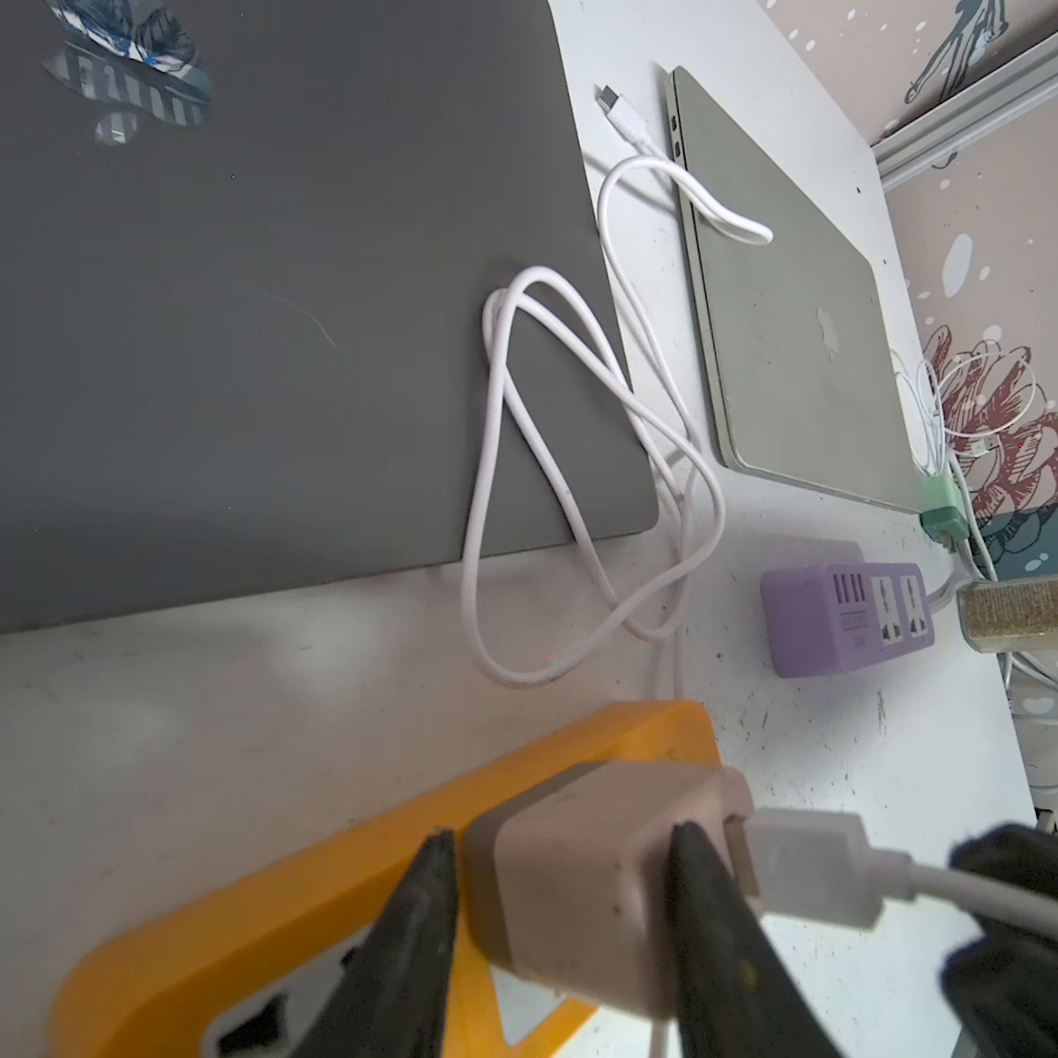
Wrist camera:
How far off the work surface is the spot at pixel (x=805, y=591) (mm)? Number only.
21
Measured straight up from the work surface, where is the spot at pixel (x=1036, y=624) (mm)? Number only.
54
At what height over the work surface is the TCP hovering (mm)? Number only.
61
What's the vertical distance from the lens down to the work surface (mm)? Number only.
138
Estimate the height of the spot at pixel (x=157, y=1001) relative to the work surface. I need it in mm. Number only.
25
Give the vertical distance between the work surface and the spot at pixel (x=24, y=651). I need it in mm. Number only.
0
